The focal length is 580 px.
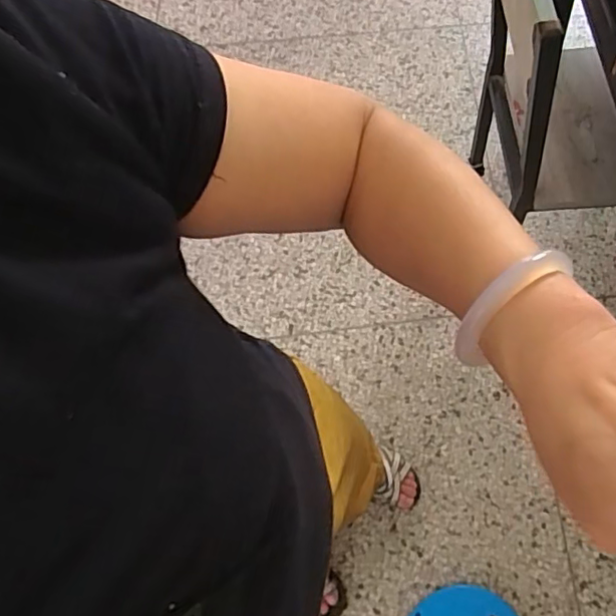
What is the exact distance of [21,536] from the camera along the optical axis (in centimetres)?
20.2

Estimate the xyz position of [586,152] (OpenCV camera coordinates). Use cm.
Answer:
(54.6, -30.1, 101.4)

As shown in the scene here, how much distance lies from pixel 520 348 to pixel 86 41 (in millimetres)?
197

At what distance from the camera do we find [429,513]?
4.190ft

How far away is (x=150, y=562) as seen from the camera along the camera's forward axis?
0.756 ft

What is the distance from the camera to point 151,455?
226mm

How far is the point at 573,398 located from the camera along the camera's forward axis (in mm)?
206

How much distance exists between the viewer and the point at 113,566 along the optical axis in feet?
0.73

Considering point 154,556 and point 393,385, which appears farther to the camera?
point 393,385

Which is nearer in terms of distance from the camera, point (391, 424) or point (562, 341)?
point (562, 341)

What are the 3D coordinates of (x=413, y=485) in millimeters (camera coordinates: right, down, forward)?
(236, 360, 1258)

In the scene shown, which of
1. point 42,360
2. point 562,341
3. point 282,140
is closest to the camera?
point 42,360

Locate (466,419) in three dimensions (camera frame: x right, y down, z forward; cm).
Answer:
(36.9, 24.7, 131.5)

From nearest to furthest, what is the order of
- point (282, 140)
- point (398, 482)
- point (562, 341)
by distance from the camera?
1. point (562, 341)
2. point (282, 140)
3. point (398, 482)

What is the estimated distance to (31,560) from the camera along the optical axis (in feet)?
0.67

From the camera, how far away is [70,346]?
0.20 m

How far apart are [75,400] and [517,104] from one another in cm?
110.0

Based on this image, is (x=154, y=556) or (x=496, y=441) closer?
(x=154, y=556)

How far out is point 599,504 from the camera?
0.19 meters

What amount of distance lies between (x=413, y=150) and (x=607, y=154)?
903 millimetres

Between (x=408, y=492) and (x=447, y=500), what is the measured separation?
0.321ft

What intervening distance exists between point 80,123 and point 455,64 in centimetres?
168.8
